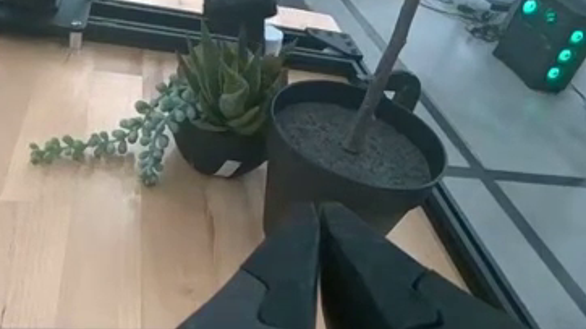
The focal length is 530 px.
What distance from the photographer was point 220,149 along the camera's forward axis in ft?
1.28

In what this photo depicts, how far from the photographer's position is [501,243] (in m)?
1.98

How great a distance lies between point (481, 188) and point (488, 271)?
1.97 metres

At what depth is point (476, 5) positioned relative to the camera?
405.2 cm

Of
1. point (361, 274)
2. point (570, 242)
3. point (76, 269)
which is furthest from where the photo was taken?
point (570, 242)

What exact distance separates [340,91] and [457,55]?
130.62 inches

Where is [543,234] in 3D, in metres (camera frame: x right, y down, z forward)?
(0.975, 0.271, 2.109)

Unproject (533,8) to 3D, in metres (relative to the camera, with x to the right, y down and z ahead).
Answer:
(1.541, -1.000, 3.431)

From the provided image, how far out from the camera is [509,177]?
2.40 meters

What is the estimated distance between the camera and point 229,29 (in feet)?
1.32

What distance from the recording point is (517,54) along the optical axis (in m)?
3.51

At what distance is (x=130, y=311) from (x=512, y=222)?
2.04 m

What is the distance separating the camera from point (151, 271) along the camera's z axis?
1.096ft

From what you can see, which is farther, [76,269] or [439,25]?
[439,25]

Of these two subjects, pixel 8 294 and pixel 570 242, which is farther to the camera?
pixel 570 242

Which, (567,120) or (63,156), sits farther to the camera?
(567,120)

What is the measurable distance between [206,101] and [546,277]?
6.086 ft

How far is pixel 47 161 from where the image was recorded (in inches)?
15.09

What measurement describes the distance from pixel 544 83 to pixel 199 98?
11.315ft

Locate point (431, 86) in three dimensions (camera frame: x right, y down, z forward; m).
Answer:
(0.765, -0.433, 2.958)

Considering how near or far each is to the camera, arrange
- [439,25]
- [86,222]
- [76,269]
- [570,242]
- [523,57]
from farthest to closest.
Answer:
[439,25], [523,57], [570,242], [86,222], [76,269]

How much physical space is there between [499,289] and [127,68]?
389 mm

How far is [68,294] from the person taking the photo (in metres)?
0.30
